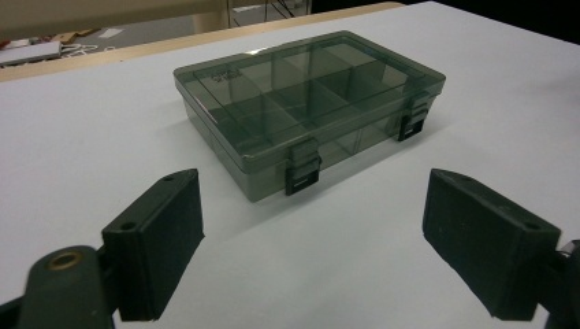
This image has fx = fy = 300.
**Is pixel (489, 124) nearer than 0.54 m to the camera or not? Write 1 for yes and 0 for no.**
1

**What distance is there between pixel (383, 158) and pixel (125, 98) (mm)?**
approx. 259 mm

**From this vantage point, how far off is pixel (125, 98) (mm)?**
approx. 301 mm

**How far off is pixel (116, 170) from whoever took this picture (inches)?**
approx. 8.8 in

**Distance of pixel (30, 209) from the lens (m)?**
approx. 0.193 m

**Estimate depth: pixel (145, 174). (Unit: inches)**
approx. 8.7 in

